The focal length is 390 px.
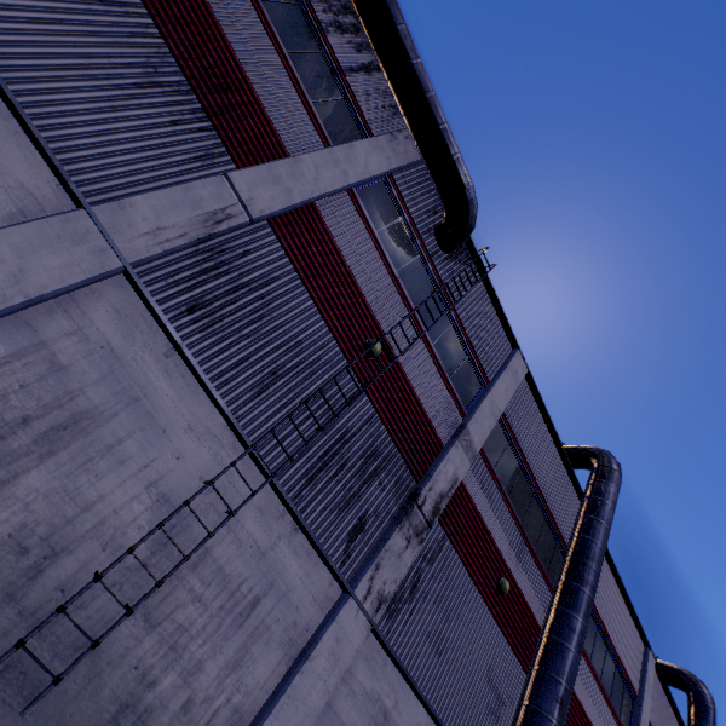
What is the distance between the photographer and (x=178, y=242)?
643cm

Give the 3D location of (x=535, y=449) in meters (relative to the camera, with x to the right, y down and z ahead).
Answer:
(6.20, 3.12, 13.98)

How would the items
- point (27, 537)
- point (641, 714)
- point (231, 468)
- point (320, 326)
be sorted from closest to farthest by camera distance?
1. point (27, 537)
2. point (231, 468)
3. point (320, 326)
4. point (641, 714)

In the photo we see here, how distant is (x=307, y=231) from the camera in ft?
28.2

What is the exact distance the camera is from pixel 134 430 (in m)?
5.72

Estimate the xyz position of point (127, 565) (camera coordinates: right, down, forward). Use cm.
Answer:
(-333, 286, 537)

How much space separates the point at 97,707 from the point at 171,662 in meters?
0.91

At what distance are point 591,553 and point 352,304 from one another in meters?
10.3

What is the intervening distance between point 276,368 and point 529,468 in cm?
1019

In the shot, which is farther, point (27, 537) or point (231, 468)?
point (231, 468)

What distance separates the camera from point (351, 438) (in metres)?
8.44

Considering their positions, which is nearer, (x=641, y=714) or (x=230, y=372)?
(x=230, y=372)

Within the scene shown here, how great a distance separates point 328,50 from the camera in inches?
397

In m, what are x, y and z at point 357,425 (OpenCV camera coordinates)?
(-0.13, 1.39, 8.62)

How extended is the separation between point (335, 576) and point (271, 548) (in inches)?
59.8

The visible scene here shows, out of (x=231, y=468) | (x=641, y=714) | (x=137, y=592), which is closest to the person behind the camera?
(x=137, y=592)

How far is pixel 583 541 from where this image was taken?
38.9ft

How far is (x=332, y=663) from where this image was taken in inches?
275

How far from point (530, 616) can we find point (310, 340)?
11.2 meters

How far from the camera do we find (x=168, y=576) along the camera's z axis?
5.43 metres

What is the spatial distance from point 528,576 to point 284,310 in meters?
11.3

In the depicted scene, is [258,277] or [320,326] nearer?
[258,277]

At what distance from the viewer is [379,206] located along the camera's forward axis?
1060cm
